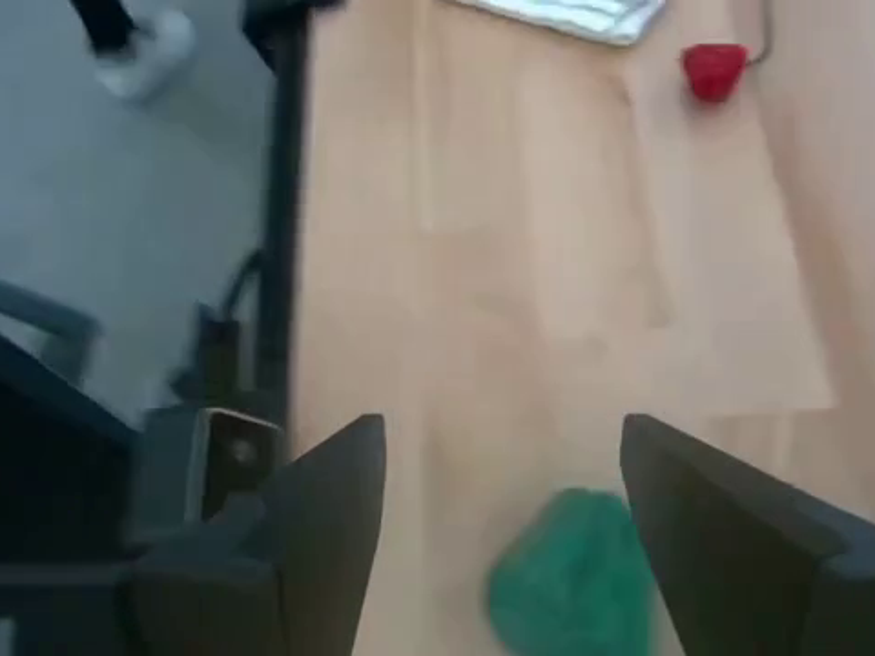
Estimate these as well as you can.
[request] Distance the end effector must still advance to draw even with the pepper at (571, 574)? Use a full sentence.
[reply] Along the gripper's pointing direction, the pepper at (571, 574) lies ahead of the fingertips by 2.6 cm.
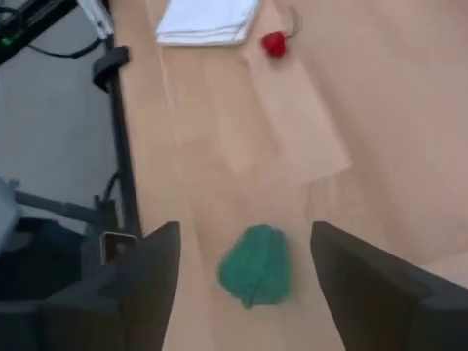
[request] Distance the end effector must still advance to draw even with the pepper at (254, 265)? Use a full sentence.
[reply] Along the gripper's pointing direction, the pepper at (254, 265) lies ahead of the fingertips by 7.7 cm.
